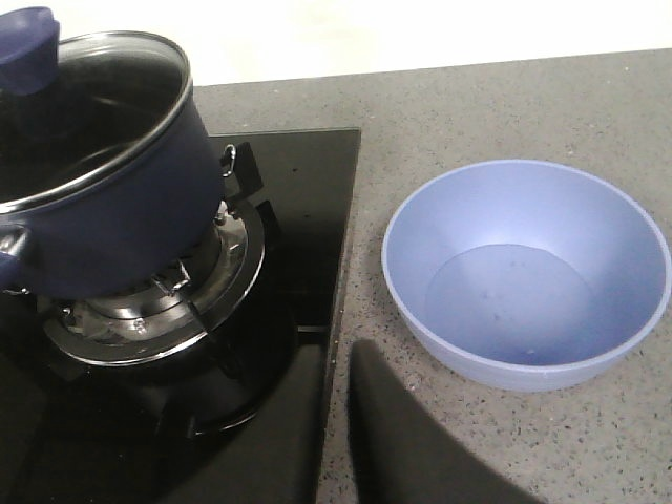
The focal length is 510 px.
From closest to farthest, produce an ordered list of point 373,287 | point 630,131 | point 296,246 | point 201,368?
point 201,368 → point 373,287 → point 296,246 → point 630,131

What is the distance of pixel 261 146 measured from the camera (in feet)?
1.642

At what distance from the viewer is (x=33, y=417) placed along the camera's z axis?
1.118 feet

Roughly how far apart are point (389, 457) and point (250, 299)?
315 mm

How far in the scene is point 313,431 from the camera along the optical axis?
7.9 cm

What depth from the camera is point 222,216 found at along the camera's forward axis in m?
0.425

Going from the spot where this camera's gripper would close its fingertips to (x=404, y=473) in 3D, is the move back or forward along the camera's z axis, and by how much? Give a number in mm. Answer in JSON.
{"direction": "back", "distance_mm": 51}

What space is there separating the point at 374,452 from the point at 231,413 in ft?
0.883

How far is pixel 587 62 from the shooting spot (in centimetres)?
51.5

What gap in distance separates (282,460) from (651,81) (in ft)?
1.759

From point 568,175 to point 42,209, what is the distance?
29.7cm

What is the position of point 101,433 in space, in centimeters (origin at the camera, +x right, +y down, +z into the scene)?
(-15.0, 12.0, 32.5)

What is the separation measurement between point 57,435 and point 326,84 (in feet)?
1.356

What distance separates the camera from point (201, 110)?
1.879 feet

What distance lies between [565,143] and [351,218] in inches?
7.72

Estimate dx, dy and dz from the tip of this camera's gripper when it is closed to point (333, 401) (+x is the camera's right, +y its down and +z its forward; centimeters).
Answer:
(-0.5, 6.9, 20.5)

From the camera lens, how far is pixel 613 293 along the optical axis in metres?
0.308

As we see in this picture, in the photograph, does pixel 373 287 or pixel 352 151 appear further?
pixel 352 151

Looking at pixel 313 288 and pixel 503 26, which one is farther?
pixel 503 26

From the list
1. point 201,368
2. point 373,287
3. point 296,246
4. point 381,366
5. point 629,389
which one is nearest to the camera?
point 381,366

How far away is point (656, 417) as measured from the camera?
28.4 cm

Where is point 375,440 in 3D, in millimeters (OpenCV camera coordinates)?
(5, 29, 75)

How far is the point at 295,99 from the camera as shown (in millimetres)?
558

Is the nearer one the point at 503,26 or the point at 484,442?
the point at 484,442

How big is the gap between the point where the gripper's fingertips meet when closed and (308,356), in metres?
0.015

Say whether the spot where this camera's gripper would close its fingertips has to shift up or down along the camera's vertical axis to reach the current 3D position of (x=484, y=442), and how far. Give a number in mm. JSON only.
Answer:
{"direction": "down", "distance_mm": 81}

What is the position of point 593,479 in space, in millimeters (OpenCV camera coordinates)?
(132, 124, 269)
